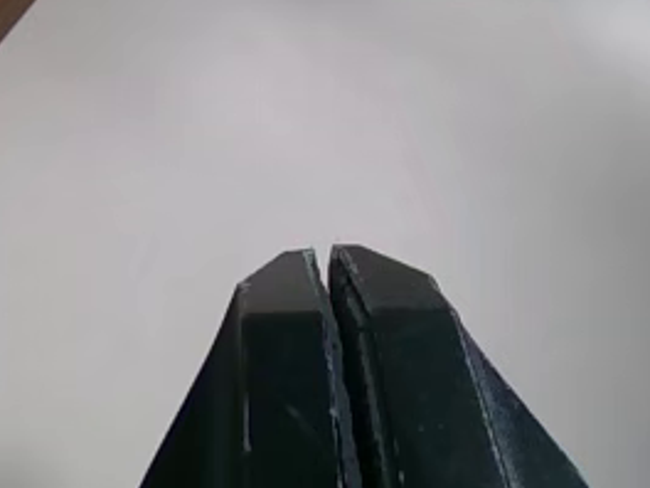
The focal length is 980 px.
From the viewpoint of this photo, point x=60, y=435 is 5.3 inches away.
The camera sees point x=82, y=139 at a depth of 7.1 inches.
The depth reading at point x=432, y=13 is 9.9 inches.
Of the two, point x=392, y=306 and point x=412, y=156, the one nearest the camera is point x=392, y=306.
